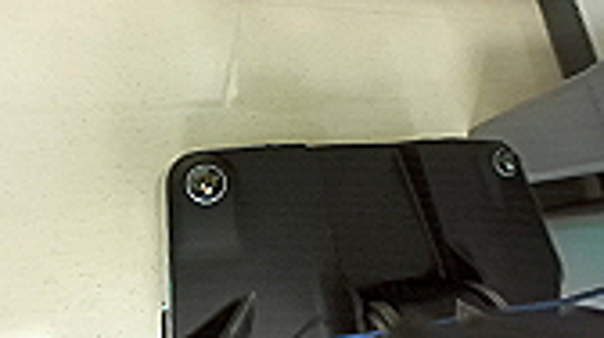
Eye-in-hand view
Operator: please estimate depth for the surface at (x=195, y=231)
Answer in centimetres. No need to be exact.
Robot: The depth is 43 cm.
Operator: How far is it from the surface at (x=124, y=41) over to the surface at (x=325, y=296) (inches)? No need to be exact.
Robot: Just about 28 in.
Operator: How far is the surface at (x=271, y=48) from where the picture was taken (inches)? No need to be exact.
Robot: Looks like 34 in.
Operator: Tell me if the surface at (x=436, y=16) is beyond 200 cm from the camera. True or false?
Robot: False.
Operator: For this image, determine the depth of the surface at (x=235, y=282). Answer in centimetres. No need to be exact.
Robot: Roughly 43 cm from the viewpoint.
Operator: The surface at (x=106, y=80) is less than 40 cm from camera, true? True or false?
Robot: False.
